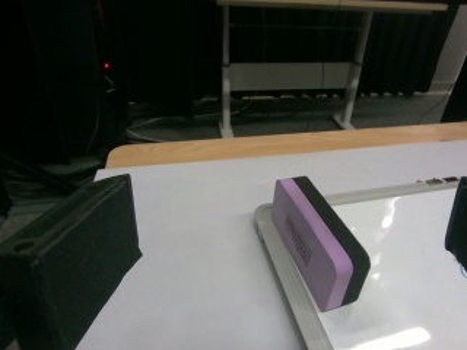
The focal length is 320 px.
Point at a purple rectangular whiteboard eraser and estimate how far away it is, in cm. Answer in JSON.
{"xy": [329, 254], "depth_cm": 21.1}
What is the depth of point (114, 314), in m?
0.229
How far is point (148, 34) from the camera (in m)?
1.655
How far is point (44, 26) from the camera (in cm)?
113.3
